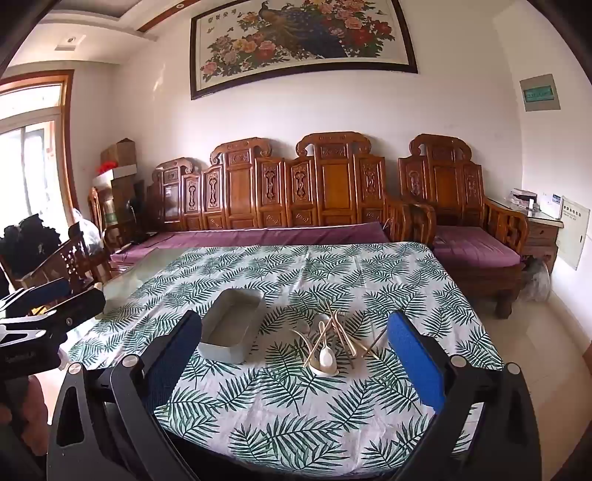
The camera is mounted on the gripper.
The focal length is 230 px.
the spot at pixel (356, 190) z-depth: 1.46m
real distance the spot at pixel (270, 163) to the spot at pixel (356, 190): 0.64m
3D dist the spot at pixel (183, 274) to the spot at pixel (325, 159): 1.17m
distance from the spot at pixel (282, 390) to the spot at pixel (135, 295): 0.65m
sensor-to-spot at pixel (183, 274) distance: 0.81m
